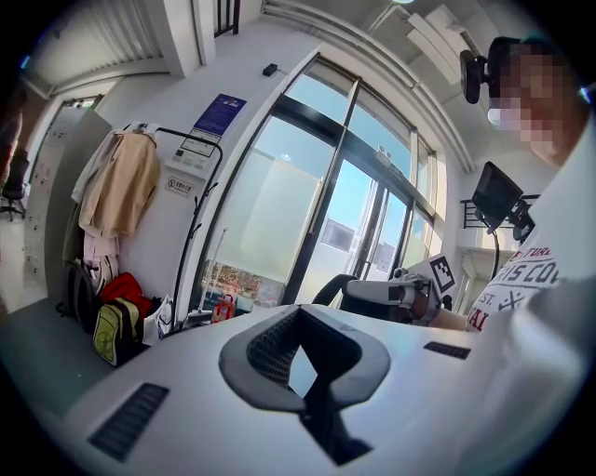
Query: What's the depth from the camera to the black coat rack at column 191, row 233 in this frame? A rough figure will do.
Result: 0.8 metres
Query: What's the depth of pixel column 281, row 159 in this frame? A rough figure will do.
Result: 1.5 metres
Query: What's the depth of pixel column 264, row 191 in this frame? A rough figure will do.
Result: 1.5 metres
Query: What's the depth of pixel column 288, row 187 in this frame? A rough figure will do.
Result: 1.5 metres
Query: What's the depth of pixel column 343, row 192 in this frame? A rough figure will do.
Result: 1.7 metres
